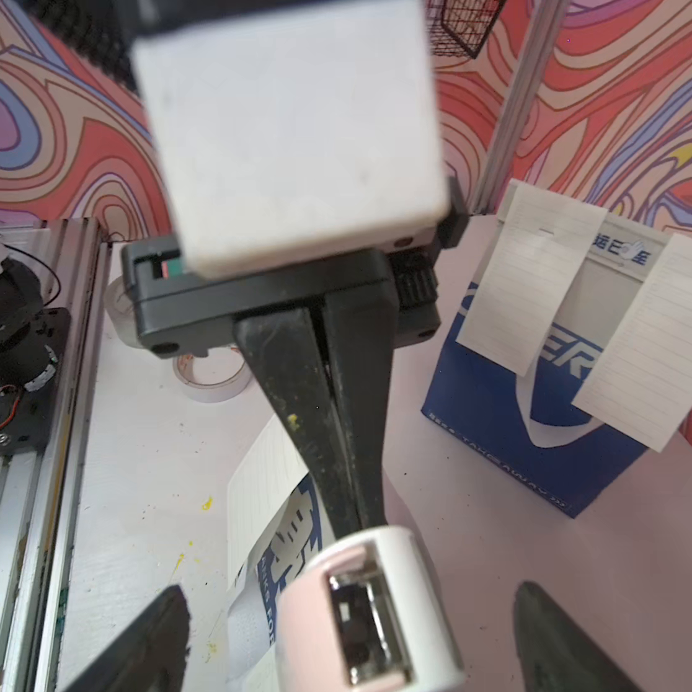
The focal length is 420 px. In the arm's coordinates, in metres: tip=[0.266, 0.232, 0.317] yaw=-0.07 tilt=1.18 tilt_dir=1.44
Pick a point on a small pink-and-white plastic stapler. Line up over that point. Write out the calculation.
Small pink-and-white plastic stapler: at (367, 629)
Going straight down, the gripper lands at: (358, 607)
Gap right in the picture ≈ 0.000 m
Gap up in the picture ≈ -0.006 m
Picture right, in the arm's axes = (cos(yaw), sin(yaw)) = (cos(-0.07), sin(-0.07)) = (0.998, -0.070)
Picture up, in the arm's axes = (-sin(yaw), cos(yaw)) = (0.070, 0.998)
Move = gap right * picture right + gap up * picture up = 0.000 * (0.998, -0.070) + (-0.006) * (0.070, 0.998) = (0.000, -0.006) m
Target = tip + move = (0.266, 0.232) + (0.000, -0.006) = (0.266, 0.226) m
Length of the move = sqrt(0.000^2 + (-0.006)^2) = 0.006 m
Already lined up (within 0.02 m)? 0.006 < 0.02, so yes
